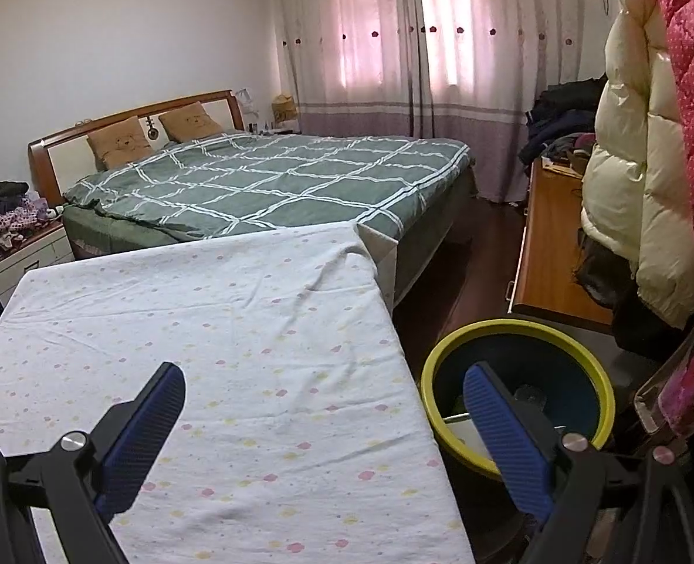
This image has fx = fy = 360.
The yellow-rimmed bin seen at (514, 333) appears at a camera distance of 0.4m.
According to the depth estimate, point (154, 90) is 2.3m from the camera.
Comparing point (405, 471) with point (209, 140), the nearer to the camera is point (405, 471).
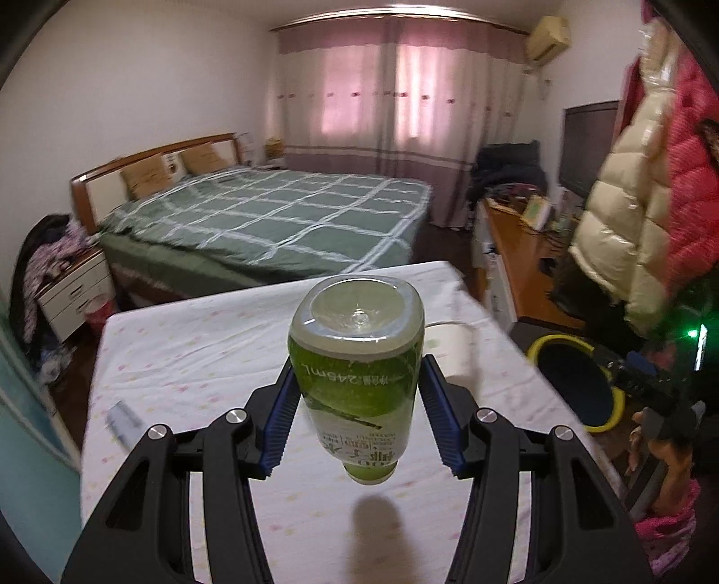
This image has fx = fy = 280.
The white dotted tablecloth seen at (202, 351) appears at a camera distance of 0.3m.
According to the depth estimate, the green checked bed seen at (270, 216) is 1.3m from the camera.
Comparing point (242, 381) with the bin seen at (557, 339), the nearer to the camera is point (242, 381).
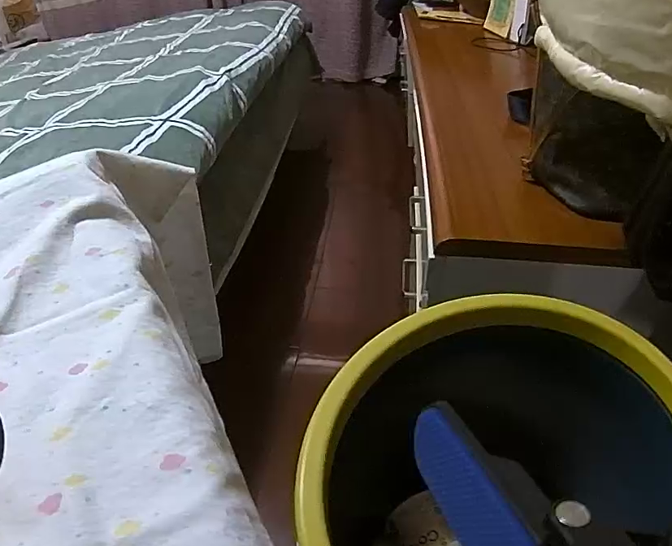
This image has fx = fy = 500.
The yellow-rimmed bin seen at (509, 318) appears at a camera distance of 0.3m.
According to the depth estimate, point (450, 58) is 1.2m from the camera.
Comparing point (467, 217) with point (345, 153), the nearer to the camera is point (467, 217).
